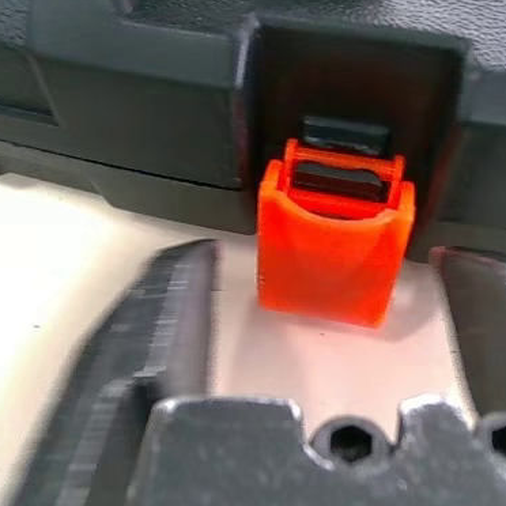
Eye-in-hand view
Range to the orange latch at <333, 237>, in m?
approximately 0.100 m

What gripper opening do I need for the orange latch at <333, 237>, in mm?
approximately 28 mm

